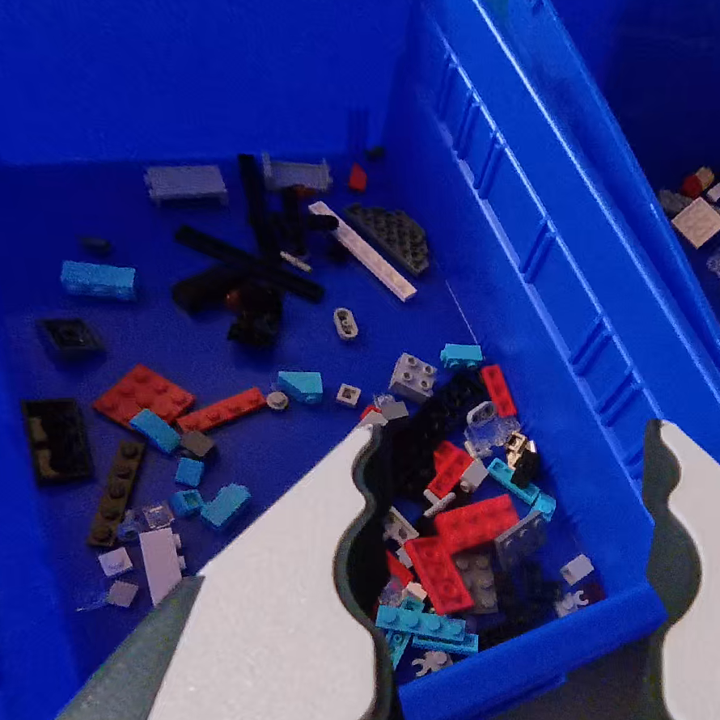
real distance the point at column 137, row 447 to the point at column 472, row 48 (metres): 0.20
the point at column 645, row 40 z distance from camera (metres): 0.36
estimated depth of the point at column 476, row 105 (metres): 0.29
the point at column 472, row 48 depth (from camera) (metres): 0.29
